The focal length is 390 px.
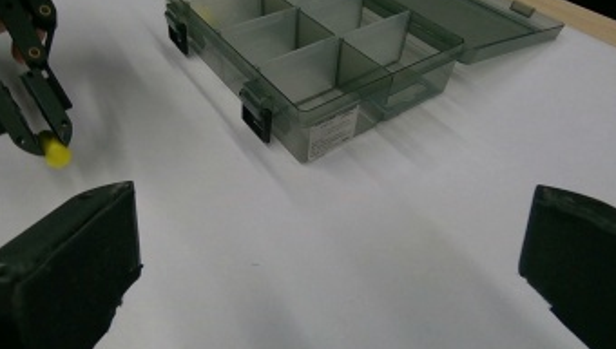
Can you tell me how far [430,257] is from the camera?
0.654ft

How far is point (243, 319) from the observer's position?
0.18 metres

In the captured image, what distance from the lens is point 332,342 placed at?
6.74 inches

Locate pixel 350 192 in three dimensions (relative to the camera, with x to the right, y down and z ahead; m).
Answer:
(0.024, 0.010, 0.223)

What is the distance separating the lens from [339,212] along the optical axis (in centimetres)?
21.5

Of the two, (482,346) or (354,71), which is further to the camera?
(354,71)

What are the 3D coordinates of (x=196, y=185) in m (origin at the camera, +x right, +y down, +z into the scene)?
(-0.064, 0.006, 0.223)

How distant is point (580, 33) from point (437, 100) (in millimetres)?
170

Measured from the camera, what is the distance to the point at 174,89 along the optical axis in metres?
0.28

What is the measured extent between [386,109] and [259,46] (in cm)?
9.9

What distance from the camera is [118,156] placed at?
235 mm

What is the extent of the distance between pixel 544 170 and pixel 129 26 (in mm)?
334

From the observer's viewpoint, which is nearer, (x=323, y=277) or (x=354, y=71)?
(x=323, y=277)

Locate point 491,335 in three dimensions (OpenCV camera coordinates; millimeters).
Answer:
(80, 70, 176)

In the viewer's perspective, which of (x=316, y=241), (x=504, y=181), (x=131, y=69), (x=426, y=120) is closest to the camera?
(x=316, y=241)

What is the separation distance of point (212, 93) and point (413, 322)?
195 mm

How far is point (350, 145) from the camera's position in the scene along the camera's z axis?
247mm

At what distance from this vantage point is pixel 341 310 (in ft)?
0.59

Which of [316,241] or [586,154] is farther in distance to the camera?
[586,154]

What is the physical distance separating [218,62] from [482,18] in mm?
236

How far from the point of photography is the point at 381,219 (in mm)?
212

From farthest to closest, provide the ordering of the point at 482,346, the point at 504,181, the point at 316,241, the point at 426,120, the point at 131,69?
the point at 131,69, the point at 426,120, the point at 504,181, the point at 316,241, the point at 482,346

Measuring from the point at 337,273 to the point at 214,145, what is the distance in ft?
0.36
